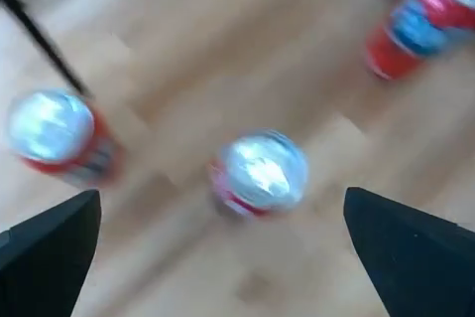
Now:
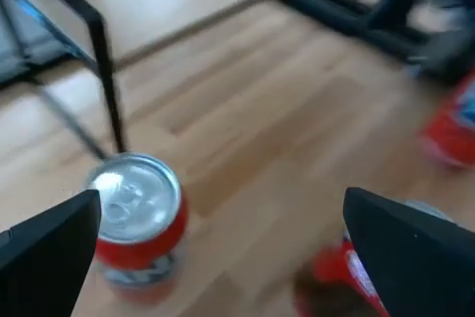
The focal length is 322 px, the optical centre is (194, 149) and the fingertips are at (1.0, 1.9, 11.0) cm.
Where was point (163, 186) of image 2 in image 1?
[77, 116]
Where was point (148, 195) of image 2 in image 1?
[64, 124]
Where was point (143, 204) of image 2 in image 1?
[61, 131]
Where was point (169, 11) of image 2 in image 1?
out of view
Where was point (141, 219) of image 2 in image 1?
[59, 142]
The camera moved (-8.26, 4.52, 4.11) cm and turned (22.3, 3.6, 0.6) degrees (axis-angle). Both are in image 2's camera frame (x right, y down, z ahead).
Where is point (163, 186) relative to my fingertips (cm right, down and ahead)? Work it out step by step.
Same point in image 1: (77, 116)
Lens distortion: small
Without the rotation = (77, 116) rotated by (-22.3, -3.6, -0.6) degrees = (49, 246)
Shift in x = 49 - 163 = -114 px
Pixels from centre = 49 - 194 = -145 px
Depth = (focal length · move right - pixels from centre · move ahead) / shift = (322 · (-8.26) - (-145) · 4.11) / (-114) = (-2659.72 - (-595.95)) / (-114) = -2063.77 / (-114) = 18.1 cm
Right of the camera = (x - centre x) · depth / focal length = (163 - 194) · 18.1 / 322 = -1.7 cm
Down from the camera = (y - centre y) · depth / focal length = (186 - 149) · 18.1 / 322 = 2.1 cm
From the fingertips = (right, down, depth) - fingertips = (-1.7, 2.1, 18.1) - (1.0, 1.9, 11.0) = (-2.7, 0.2, 7.1) cm
Between the fingers? no
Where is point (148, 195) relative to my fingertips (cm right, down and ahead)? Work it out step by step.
Same point in image 1: (64, 124)
Lens distortion: small
Without the rotation = (64, 124) rotated by (-22.3, -3.6, -0.6) degrees = (33, 256)
Shift in x = 33 - 148 = -115 px
Pixels from centre = 33 - 194 = -161 px
Depth = (focal length · move right - pixels from centre · move ahead) / shift = (322 · (-8.26) - (-161) · 4.11) / (-115) = (-2659.72 - (-661.71)) / (-115) = -1998.01 / (-115) = 17.4 cm
Right of the camera = (x - centre x) · depth / focal length = (148 - 194) · 17.4 / 322 = -2.5 cm
Down from the camera = (y - centre y) · depth / focal length = (195 - 149) · 17.4 / 322 = 2.5 cm
From the fingertips = (right, down, depth) - fingertips = (-2.5, 2.5, 17.4) - (1.0, 1.9, 11.0) = (-3.5, 0.6, 6.4) cm
Between the fingers? no
